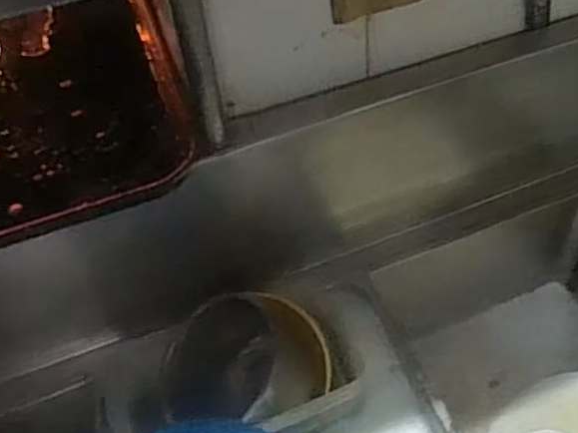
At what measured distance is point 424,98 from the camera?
80.9 centimetres

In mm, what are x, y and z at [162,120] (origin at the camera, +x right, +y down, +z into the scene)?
(-116, -91, 636)

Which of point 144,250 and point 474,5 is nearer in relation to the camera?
point 474,5

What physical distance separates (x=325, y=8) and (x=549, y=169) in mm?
401

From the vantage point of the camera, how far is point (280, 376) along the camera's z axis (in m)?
0.682

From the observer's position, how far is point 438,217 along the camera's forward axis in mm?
869

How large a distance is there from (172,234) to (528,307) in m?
0.510

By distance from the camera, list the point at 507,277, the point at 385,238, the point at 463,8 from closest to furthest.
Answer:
the point at 463,8
the point at 385,238
the point at 507,277

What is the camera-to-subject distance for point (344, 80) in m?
0.683

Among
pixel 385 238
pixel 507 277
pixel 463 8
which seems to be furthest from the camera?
pixel 507 277

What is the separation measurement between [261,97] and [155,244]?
302 millimetres

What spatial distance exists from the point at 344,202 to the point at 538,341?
1.145ft

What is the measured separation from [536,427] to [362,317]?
30.6cm

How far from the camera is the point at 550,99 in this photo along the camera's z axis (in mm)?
799

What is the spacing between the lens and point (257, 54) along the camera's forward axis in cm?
64.2

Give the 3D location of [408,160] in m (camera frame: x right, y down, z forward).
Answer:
(0.154, -0.072, 0.838)

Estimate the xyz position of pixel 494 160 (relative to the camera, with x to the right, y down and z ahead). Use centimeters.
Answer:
(26.4, -7.2, 83.5)

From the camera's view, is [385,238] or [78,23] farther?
[385,238]

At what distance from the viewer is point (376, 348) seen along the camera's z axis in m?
0.741

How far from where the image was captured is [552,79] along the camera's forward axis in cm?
78.2

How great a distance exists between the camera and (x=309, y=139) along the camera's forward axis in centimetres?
85.0

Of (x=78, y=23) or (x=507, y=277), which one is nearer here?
(x=78, y=23)

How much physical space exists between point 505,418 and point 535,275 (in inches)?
8.23
